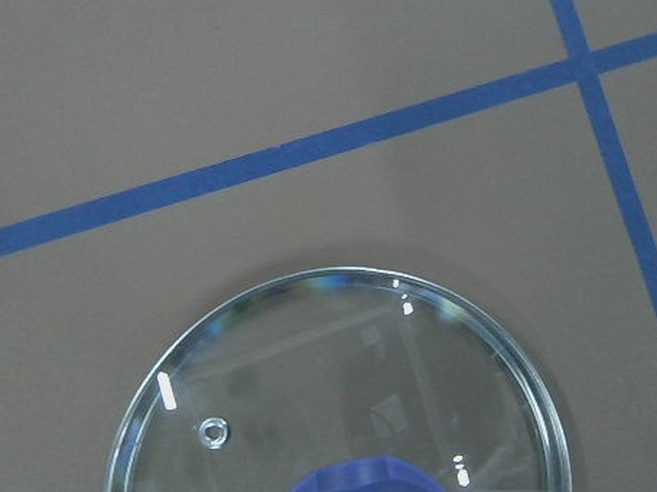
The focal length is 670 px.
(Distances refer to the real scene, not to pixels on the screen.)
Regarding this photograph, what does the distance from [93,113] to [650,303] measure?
0.769ft

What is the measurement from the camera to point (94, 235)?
9.99 inches

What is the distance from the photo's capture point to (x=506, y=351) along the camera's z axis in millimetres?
265

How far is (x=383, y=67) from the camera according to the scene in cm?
26.4

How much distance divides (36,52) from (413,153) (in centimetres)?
14.6

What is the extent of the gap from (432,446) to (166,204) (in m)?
0.139

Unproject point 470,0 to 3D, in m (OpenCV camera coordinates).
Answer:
(0.058, -0.101, 0.267)

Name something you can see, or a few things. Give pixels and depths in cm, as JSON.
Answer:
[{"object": "lid", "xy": [351, 355], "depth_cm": 26.2}]

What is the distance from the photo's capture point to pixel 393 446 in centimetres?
26.3

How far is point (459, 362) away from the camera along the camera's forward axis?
26.5 cm

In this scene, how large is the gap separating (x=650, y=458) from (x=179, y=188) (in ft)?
0.719

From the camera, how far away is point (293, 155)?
260mm

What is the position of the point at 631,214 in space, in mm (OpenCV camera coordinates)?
(127, -13, 273)

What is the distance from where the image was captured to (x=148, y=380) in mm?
253

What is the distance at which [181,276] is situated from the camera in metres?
0.256
